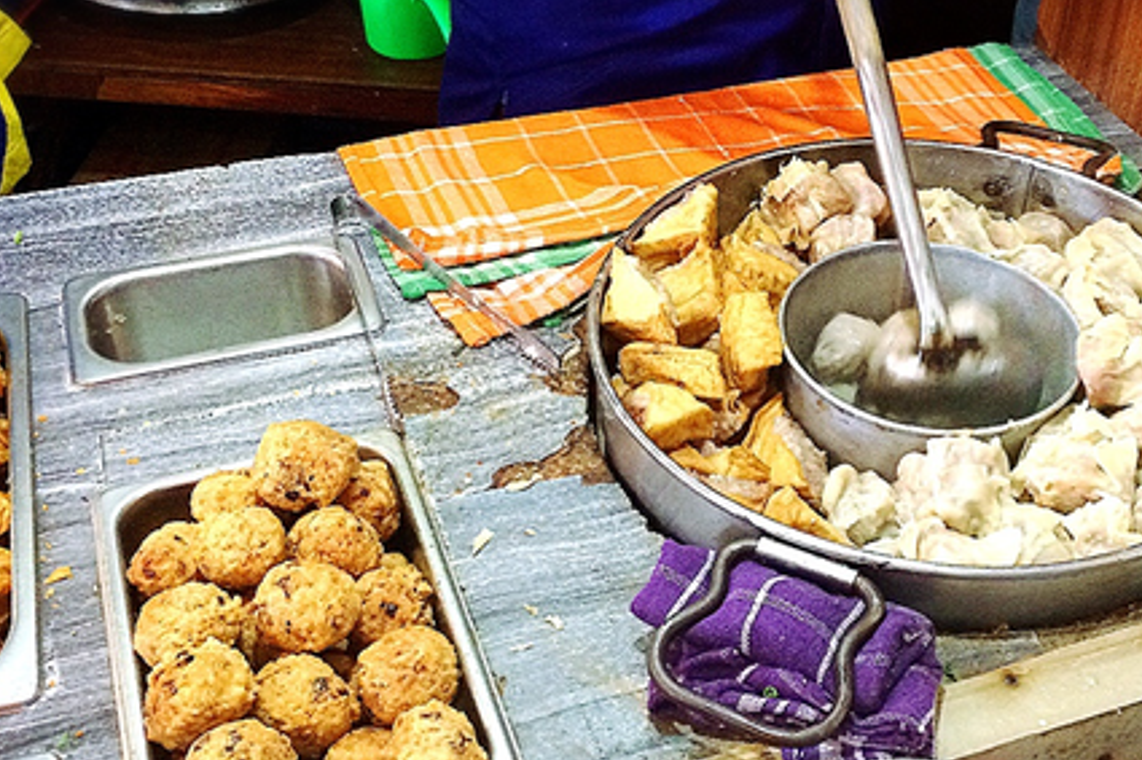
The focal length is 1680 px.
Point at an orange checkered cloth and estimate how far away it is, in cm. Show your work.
Pixel: (640, 167)
Edges: (393, 221), (1033, 76)
Span in pixels = sqrt((1033 - 393)**2 + (221 - 76)**2) = 656 px
Real span ~ 51.1 cm
Depth = focal length * real span / span in pixels = 1680 * 51.1 / 656 = 130.9 cm
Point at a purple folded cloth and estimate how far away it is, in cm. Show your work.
Pixel: (796, 659)
Edges: (640, 592), (933, 721)
Span in pixels = sqrt((933 - 640)**2 + (721 - 592)**2) = 320 px
Real span ~ 16.6 cm
Depth = focal length * real span / span in pixels = 1680 * 16.6 / 320 = 87.2 cm
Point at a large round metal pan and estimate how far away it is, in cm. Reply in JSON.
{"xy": [901, 576], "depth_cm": 91.6}
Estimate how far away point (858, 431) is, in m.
0.982
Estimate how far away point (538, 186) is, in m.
1.276
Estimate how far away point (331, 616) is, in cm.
89.6
